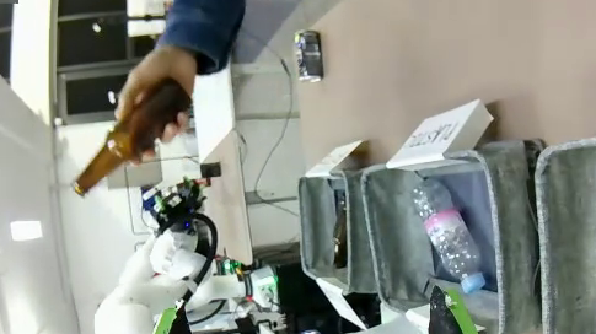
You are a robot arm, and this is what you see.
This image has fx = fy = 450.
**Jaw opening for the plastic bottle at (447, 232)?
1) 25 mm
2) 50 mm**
2

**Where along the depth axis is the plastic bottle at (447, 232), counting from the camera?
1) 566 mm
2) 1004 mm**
1

